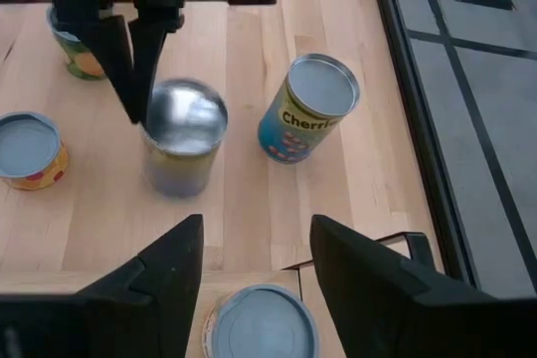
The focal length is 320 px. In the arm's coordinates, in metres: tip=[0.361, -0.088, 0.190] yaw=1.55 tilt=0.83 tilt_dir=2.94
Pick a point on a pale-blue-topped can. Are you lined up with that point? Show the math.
Pale-blue-topped can: at (263, 320)
Going straight down, the gripper lands at: (196, 296)
Error right in the picture ~ 0.030 m
Error up in the picture ~ -0.022 m
Picture right, in the arm's axes = (cos(yaw), sin(yaw)) = (cos(1.55), sin(1.55)) = (0.021, 1.000)
Picture up, in the arm's axes = (-sin(yaw), cos(yaw)) = (-1.000, 0.021)
Move = error right * picture right + error up * picture up = 0.030 * (0.021, 1.000) + (-0.022) * (-1.000, 0.021) = (0.023, 0.030) m
New position = tip + move = (0.361, -0.088) + (0.023, 0.030) = (0.384, -0.058) m
Length of the move = sqrt(0.023**2 + 0.030**2) = 0.038 m
Lined up (within 0.02 m)? 0.038 >= 0.02, so no
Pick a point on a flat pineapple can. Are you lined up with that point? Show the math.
Flat pineapple can: at (22, 149)
Going straight down, the gripper lands at: (196, 296)
Error right in the picture ~ -0.160 m
Error up in the picture ~ 0.113 m
Picture right, in the arm's axes = (cos(yaw), sin(yaw)) = (cos(1.55), sin(1.55)) = (0.021, 1.000)
Picture up, in the arm's axes = (-sin(yaw), cos(yaw)) = (-1.000, 0.021)
Move = error right * picture right + error up * picture up = -0.160 * (0.021, 1.000) + 0.113 * (-1.000, 0.021) = (-0.116, -0.158) m
New position = tip + move = (0.361, -0.088) + (-0.116, -0.158) = (0.245, -0.246) m
Length of the move = sqrt((-0.116)**2 + (-0.158)**2) = 0.196 m
Lined up (within 0.02 m)? 0.196 >= 0.02, so no
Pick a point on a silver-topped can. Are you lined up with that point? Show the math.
Silver-topped can: at (185, 134)
Going straight down, the gripper lands at: (196, 296)
Error right in the picture ~ -0.023 m
Error up in the picture ~ 0.100 m
Picture right, in the arm's axes = (cos(yaw), sin(yaw)) = (cos(1.55), sin(1.55)) = (0.021, 1.000)
Picture up, in the arm's axes = (-sin(yaw), cos(yaw)) = (-1.000, 0.021)
Move = error right * picture right + error up * picture up = -0.023 * (0.021, 1.000) + 0.100 * (-1.000, 0.021) = (-0.100, -0.021) m
New position = tip + move = (0.361, -0.088) + (-0.100, -0.021) = (0.261, -0.109) m
Length of the move = sqrt((-0.100)**2 + (-0.021)**2) = 0.102 m
Lined up (within 0.02 m)? 0.102 >= 0.02, so no
